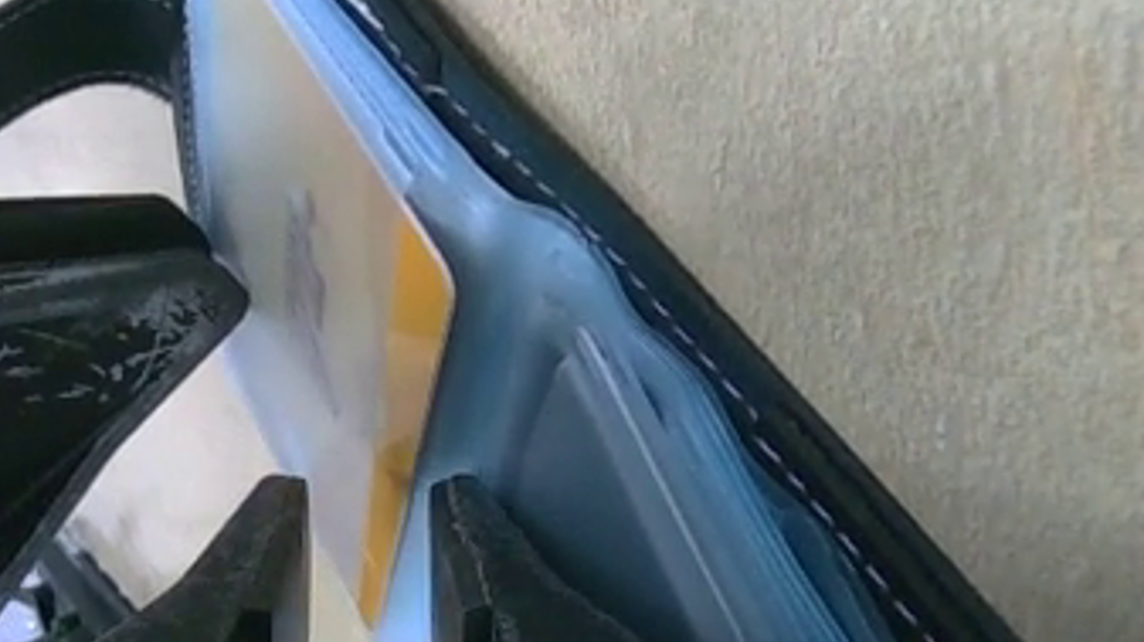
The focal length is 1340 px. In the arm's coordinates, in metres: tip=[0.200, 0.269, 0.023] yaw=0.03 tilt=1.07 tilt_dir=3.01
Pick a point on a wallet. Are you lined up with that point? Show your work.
Wallet: pixel (69, 35)
Where the gripper would land, going straight down: (424, 480)
Gap right in the picture ≈ -0.077 m
Gap up in the picture ≈ 0.021 m
Picture right, in the arm's axes = (cos(yaw), sin(yaw)) = (cos(0.03), sin(0.03)) = (1.000, 0.030)
Picture up, in the arm's axes = (-sin(yaw), cos(yaw)) = (-0.030, 1.000)
Move = gap right × picture right + gap up × picture up = -0.077 × (1.000, 0.030) + 0.021 × (-0.030, 1.000) = (-0.078, 0.019) m
New position = tip + move = (0.200, 0.269) + (-0.078, 0.019) = (0.122, 0.288) m
Length of the move = √((-0.078)² + 0.019²) = 0.080 m
Lined up (within 0.02 m)? 0.080 ≥ 0.02, so no
